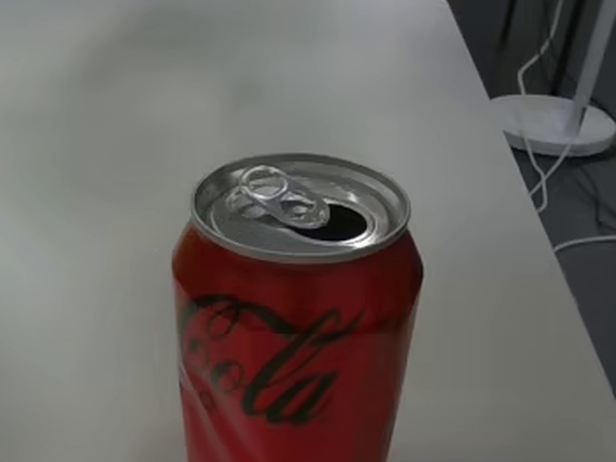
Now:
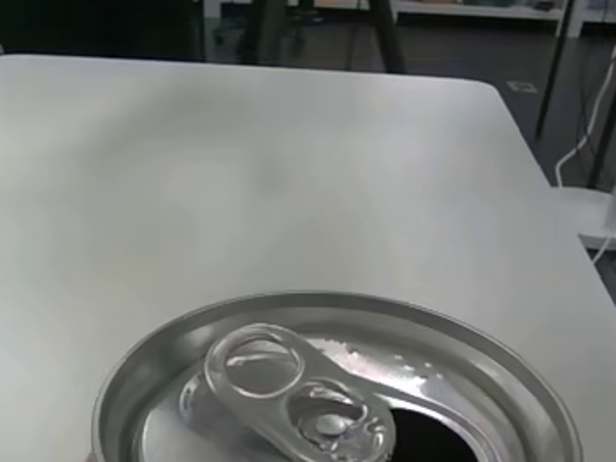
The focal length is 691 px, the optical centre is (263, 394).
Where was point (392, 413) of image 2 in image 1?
[328, 205]
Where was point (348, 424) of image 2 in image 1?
[307, 209]
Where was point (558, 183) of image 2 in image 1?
[521, 91]
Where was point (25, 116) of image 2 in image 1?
[16, 41]
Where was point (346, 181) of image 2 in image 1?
[310, 94]
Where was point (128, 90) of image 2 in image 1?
[106, 12]
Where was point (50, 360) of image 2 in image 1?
[84, 244]
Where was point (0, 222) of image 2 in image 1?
[18, 138]
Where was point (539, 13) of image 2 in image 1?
out of view
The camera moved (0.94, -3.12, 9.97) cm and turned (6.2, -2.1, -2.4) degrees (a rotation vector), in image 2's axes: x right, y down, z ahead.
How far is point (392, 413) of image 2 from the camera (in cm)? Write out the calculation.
Same point in image 1: (328, 205)
Lens distortion: small
With the camera's turn undone = (328, 205) rotated by (-6.2, 2.1, 2.4) degrees = (358, 286)
Disparity in y = 286 − 413 = -127 px
Pixels from centre = 286 − 394 = -108 px
Depth = (focal length × move down − pixels from centre × move ahead) / disparity = (691 × (-3.12) − (-108) × 9.97) / (-127) = (-2155.92 − (-1076.76)) / (-127) = -1079.16 / (-127) = 8.5 cm
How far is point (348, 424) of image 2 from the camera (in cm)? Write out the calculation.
Same point in image 1: (307, 209)
Lens distortion: small
With the camera's turn undone = (307, 209) rotated by (-6.2, 2.1, 2.4) degrees = (337, 289)
Disparity in y = 289 − 424 = -135 px
Pixels from centre = 289 − 394 = -105 px
Depth = (focal length × move down − pixels from centre × move ahead) / disparity = (691 × (-3.12) − (-105) × 9.97) / (-135) = (-2155.92 − (-1046.85)) / (-135) = -1109.07 / (-135) = 8.2 cm
